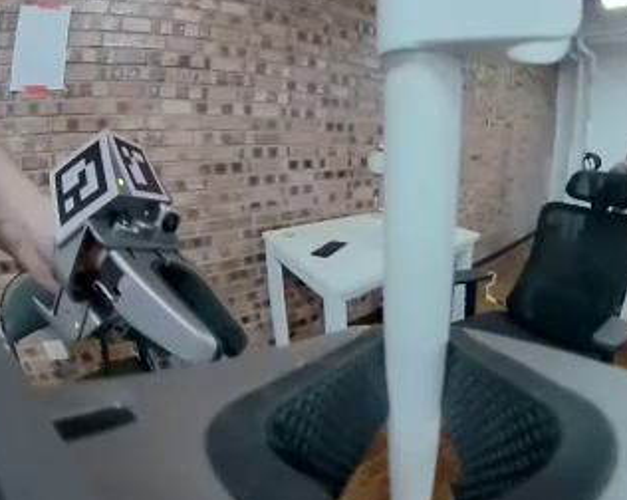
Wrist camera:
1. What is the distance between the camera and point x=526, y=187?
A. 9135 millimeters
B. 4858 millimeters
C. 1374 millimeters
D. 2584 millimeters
D
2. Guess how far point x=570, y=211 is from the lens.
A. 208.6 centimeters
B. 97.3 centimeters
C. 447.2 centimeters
B
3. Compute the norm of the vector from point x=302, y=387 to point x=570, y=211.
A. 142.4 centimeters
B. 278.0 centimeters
A
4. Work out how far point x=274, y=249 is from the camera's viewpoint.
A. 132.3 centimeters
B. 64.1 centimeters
A
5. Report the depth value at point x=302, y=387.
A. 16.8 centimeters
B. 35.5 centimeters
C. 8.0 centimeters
C
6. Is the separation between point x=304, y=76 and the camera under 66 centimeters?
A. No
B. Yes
A
